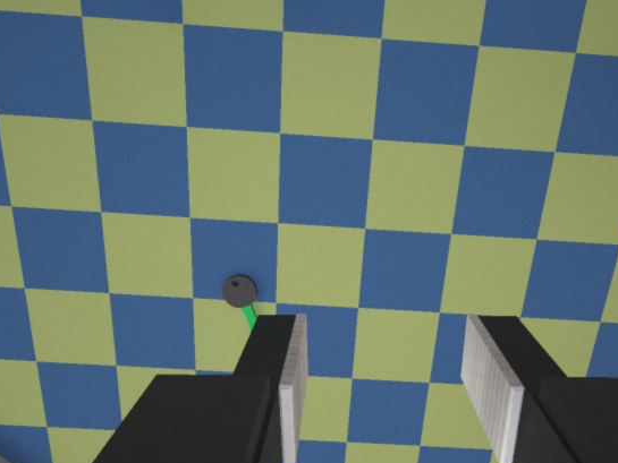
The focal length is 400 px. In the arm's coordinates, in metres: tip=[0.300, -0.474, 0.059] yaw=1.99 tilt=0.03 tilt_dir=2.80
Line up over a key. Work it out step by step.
Key: at (242, 296)
Where the gripper would land: (359, 225)
Gap right in the picture ≈ -0.066 m
Gap up in the picture ≈ -0.041 m
Picture right, in the arm's axes = (cos(yaw), sin(yaw)) = (cos(1.99), sin(1.99)) = (-0.407, 0.913)
Picture up, in the arm's axes = (-sin(yaw), cos(yaw)) = (-0.913, -0.407)
Move = gap right · picture right + gap up · picture up = -0.066 · (-0.407, 0.913) + (-0.041) · (-0.913, -0.407) = (0.064, -0.044) m
New position = tip + move = (0.300, -0.474) + (0.064, -0.044) = (0.364, -0.518) m
Length of the move = √(0.064² + (-0.044)²) = 0.078 m
Lined up before moving (within 0.02 m)? 0.078 ≥ 0.02, so no
